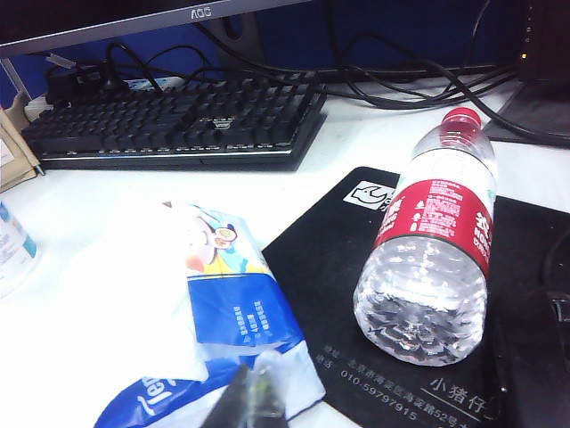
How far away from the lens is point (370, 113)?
47.2cm

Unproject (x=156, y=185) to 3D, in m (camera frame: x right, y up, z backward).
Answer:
(-0.145, 0.029, -0.439)

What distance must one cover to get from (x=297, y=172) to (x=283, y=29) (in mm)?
243

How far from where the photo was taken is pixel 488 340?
0.217m

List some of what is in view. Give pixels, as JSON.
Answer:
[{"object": "tissue", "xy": [124, 285]}, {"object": "blue pack", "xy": [235, 311]}, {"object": "red-labelled water bottle", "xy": [435, 250]}]

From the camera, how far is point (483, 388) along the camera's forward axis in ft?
0.654

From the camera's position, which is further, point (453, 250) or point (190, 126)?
point (190, 126)

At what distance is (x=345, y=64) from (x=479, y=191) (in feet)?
1.193

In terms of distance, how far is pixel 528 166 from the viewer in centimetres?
33.0

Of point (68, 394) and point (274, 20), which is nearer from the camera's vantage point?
point (68, 394)

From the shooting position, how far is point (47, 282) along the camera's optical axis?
34.3 centimetres

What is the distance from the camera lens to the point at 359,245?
0.979 ft

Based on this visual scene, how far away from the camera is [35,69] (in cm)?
72.2

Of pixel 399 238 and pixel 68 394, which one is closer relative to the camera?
pixel 399 238

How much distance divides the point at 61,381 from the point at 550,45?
1.473 ft

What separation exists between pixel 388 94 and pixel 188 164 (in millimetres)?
255

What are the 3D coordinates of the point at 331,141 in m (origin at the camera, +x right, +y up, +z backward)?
(0.045, 0.077, -0.439)

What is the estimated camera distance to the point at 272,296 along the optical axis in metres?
0.235
